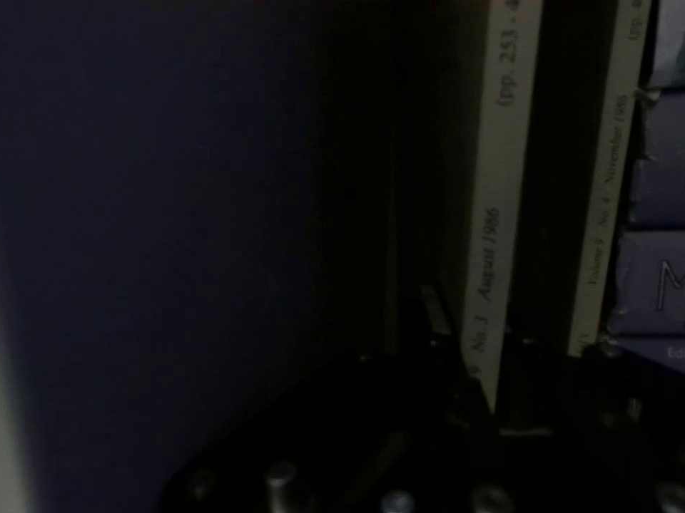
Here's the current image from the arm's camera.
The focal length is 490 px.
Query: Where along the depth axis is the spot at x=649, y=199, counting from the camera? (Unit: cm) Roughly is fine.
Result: 16 centimeters.
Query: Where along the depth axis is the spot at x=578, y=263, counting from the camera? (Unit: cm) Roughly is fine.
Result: 17 centimeters.
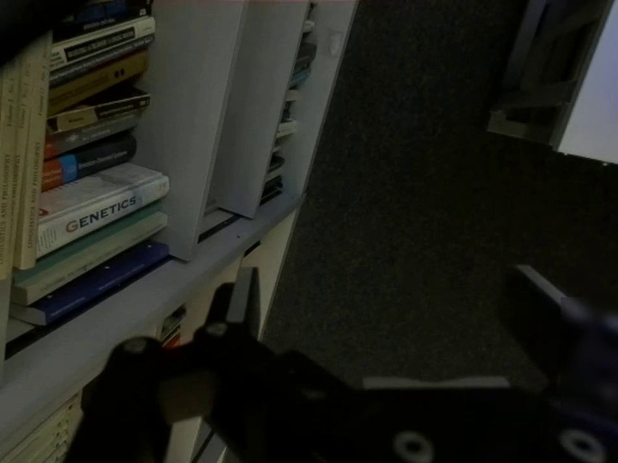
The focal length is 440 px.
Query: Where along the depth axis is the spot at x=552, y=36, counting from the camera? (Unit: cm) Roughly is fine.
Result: 107 centimeters.
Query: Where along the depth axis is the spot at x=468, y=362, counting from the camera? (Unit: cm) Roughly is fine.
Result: 153 centimeters.
